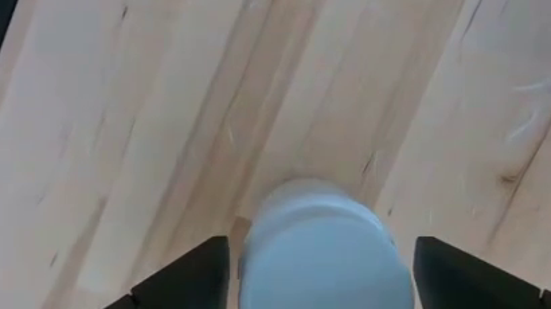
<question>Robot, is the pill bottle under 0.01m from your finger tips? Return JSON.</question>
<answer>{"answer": false}</answer>
